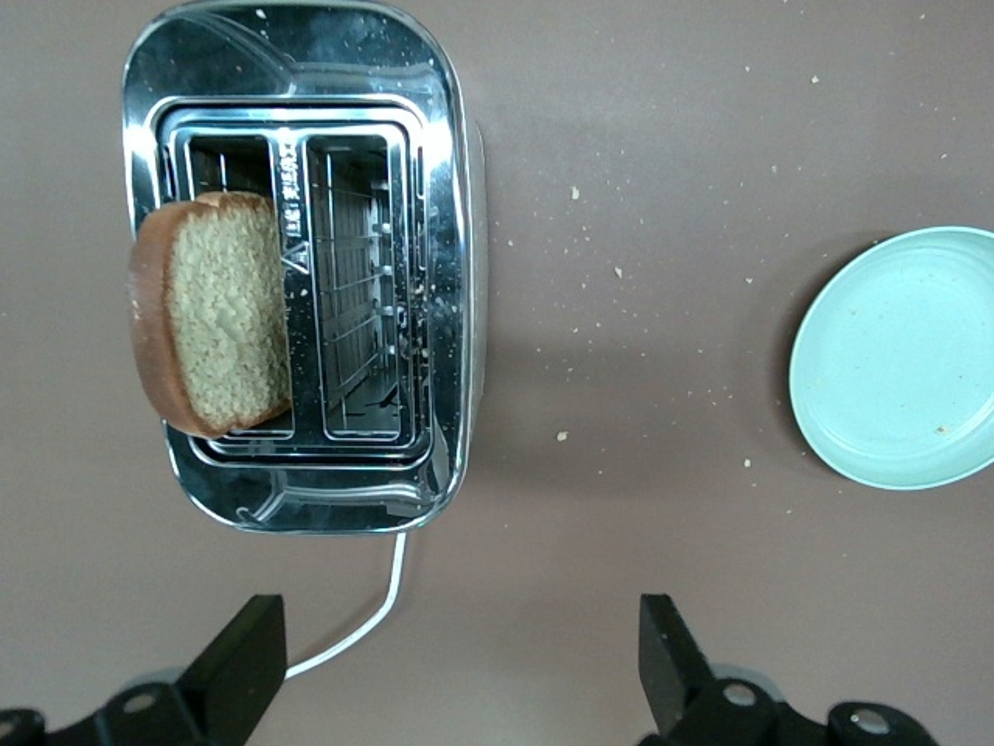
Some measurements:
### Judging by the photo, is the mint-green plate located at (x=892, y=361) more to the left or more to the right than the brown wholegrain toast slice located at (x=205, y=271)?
right

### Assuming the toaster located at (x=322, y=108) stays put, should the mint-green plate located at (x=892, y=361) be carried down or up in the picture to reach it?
up

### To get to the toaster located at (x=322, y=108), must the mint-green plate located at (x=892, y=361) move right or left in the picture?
left

